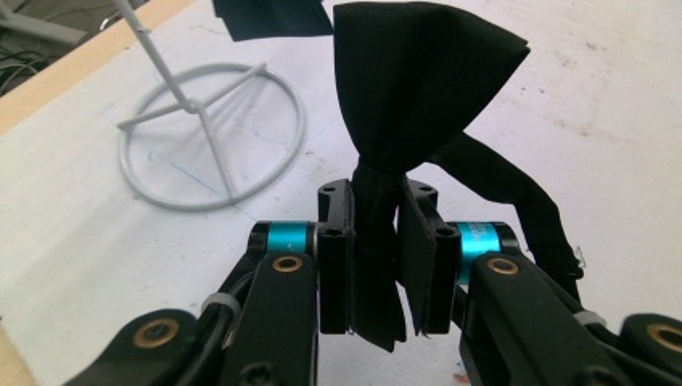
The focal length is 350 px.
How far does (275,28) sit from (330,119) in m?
0.112

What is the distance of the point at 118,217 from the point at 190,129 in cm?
8.1

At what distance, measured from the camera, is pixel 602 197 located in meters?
0.223

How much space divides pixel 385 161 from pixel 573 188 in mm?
195

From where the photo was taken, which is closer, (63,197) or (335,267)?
(335,267)

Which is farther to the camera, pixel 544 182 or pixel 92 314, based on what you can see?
pixel 544 182

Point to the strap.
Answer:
(515, 193)

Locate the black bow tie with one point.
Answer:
(419, 89)

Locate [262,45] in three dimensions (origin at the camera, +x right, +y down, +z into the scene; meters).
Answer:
(-0.069, -0.130, 0.308)

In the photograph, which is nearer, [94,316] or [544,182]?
[94,316]

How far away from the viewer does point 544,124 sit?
0.832 ft

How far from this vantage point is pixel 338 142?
0.253 m

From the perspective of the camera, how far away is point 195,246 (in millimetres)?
217

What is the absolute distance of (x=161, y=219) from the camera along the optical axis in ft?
0.747

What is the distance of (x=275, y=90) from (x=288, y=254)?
0.759 ft

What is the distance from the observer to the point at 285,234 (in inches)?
3.39

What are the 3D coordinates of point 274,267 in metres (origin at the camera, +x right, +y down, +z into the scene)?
(-0.013, 0.015, 0.070)

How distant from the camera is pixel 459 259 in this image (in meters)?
0.078

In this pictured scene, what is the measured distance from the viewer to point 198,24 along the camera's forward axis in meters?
0.327
